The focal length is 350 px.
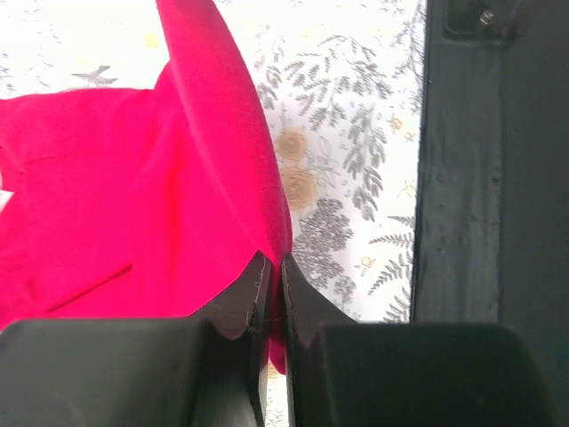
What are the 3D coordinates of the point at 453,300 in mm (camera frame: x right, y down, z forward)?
(144, 68, 283)

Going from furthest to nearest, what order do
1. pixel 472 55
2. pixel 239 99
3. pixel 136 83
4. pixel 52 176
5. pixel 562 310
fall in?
pixel 136 83, pixel 52 176, pixel 472 55, pixel 562 310, pixel 239 99

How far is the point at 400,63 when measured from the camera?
32.6cm

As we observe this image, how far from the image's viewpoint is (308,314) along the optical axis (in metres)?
0.081

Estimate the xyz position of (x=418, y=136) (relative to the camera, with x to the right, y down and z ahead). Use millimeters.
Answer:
(126, -72, 311)

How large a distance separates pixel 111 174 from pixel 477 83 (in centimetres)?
35.2

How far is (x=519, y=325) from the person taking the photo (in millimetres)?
273

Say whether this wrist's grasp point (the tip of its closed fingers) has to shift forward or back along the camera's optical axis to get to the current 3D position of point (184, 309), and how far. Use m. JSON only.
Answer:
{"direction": "forward", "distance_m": 0.146}

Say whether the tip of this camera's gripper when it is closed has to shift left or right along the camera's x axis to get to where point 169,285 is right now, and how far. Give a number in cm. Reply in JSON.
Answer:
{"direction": "left", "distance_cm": 9.3}

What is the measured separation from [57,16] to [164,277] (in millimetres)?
334

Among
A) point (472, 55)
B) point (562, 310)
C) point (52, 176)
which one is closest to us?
point (562, 310)

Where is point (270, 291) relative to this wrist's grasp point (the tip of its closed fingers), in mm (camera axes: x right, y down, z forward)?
(-1, 4, -47)

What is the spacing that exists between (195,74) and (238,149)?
0.038 m

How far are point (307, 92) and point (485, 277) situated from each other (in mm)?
226

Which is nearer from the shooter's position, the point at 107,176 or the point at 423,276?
the point at 423,276

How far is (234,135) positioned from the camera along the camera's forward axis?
0.460 feet

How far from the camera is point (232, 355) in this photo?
4.6cm

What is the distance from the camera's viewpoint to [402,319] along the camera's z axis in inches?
11.27

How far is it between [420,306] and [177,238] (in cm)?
21.5

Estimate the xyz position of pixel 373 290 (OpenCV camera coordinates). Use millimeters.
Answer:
(81, 62, 293)

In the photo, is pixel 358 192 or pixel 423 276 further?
pixel 358 192

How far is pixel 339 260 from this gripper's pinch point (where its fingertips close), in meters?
0.163

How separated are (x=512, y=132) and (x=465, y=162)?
1.90 inches

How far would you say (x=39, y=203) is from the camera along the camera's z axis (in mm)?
338

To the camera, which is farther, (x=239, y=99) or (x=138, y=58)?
(x=138, y=58)

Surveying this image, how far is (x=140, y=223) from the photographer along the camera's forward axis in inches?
12.47

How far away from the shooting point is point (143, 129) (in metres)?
0.337
